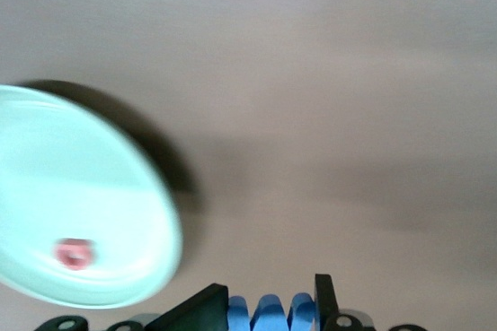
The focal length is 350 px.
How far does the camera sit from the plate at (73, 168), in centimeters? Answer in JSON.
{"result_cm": 26.9}
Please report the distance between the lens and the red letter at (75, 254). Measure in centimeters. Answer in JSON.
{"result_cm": 30.5}
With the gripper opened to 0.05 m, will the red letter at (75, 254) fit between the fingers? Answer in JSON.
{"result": true}
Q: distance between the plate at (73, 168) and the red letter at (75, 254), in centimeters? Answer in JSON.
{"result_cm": 8.6}
